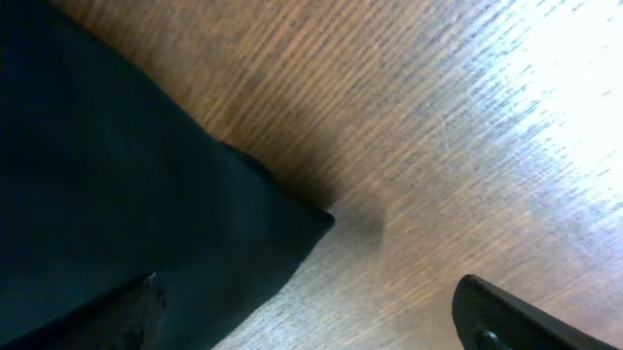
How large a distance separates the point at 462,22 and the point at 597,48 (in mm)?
39

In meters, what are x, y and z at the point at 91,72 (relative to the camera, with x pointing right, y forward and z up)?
(-0.067, 0.096, 0.031)

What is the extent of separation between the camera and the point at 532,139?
101 millimetres

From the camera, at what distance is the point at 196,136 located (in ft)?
0.343

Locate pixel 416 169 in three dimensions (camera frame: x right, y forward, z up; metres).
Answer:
(0.037, 0.108, 0.001)

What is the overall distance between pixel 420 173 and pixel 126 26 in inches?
4.01

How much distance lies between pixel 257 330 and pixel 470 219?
0.354 feet

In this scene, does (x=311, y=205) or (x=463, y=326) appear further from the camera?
(x=311, y=205)

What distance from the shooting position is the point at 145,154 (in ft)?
0.357

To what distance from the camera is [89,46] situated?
0.093m

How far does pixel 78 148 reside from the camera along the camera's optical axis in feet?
0.358

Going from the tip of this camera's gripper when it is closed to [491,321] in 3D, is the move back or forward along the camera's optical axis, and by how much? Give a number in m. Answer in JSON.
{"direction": "back", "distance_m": 0.017}

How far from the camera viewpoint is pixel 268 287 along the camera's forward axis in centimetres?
13.5

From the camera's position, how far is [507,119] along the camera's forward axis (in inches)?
3.87

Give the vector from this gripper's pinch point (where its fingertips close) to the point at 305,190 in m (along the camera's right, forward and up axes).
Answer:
(-0.001, 0.018, 0.029)

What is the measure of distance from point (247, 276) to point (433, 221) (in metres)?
0.078

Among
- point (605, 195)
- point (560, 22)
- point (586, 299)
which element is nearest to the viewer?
point (560, 22)

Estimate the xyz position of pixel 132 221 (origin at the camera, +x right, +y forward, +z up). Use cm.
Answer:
(-6.9, 12.3, -1.8)

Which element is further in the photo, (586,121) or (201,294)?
(201,294)

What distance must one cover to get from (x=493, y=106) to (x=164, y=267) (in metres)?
0.138

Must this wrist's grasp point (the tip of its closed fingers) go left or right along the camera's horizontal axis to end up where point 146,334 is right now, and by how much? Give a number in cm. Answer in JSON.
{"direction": "left", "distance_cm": 4.4}

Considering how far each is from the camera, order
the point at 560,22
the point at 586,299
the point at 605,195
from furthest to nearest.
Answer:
1. the point at 586,299
2. the point at 605,195
3. the point at 560,22

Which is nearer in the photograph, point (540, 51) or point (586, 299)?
point (540, 51)

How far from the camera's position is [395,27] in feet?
0.287

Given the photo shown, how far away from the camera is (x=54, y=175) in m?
0.115

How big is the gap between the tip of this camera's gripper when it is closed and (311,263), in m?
0.035

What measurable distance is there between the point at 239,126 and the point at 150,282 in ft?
0.174
